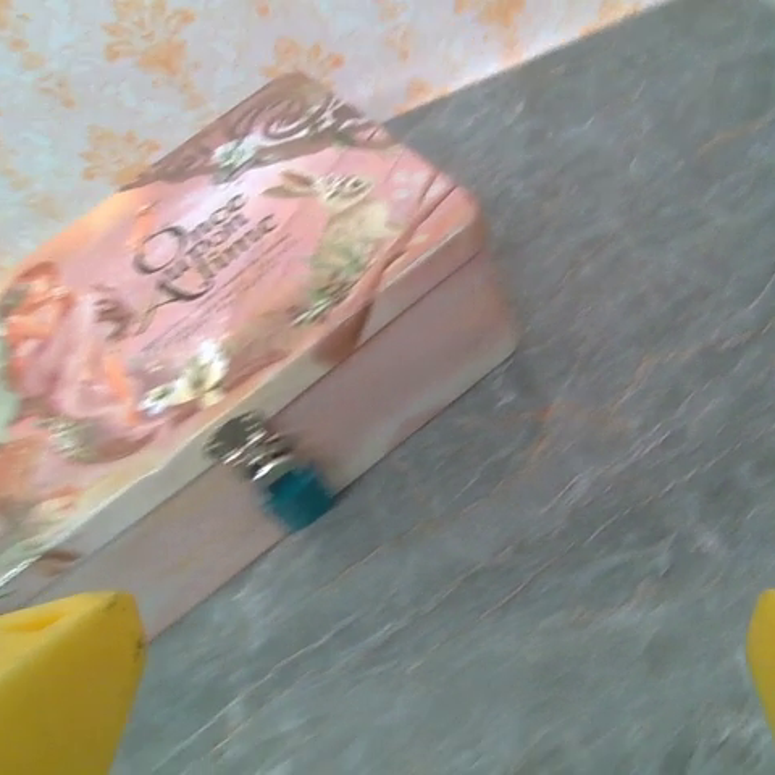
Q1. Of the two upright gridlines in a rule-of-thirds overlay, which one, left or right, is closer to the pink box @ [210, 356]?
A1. left

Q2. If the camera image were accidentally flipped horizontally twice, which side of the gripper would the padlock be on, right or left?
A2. left

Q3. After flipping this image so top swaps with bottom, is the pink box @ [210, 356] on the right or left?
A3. left

